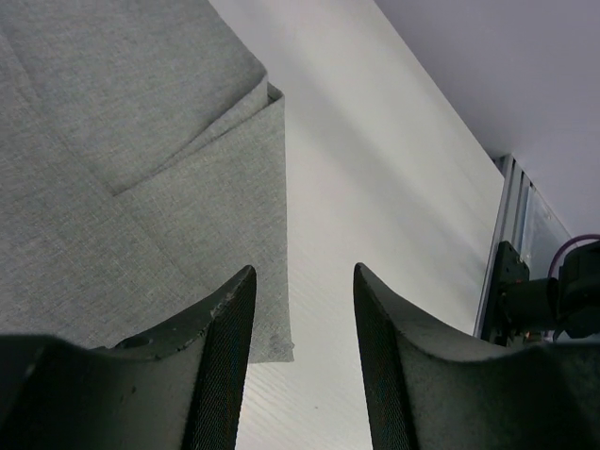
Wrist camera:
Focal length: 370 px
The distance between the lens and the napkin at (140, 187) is 24 cm.
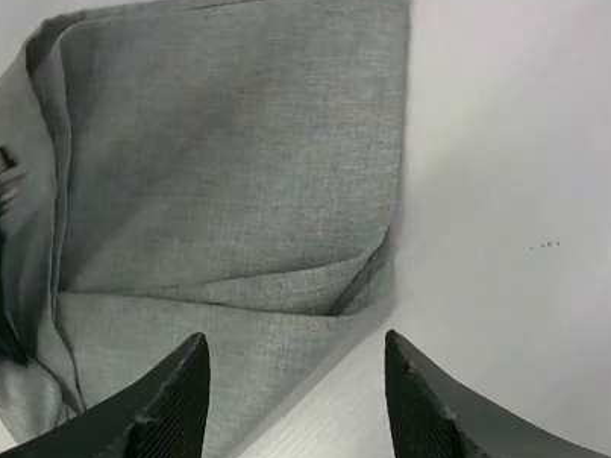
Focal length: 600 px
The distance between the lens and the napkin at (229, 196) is 31 cm.
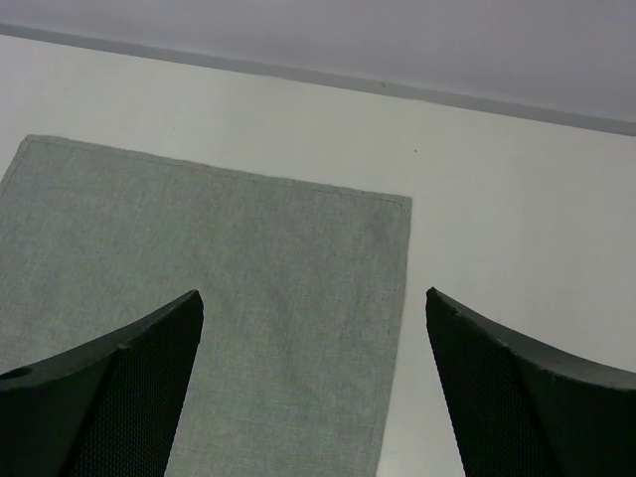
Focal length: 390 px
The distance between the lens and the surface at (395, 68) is 48 cm.
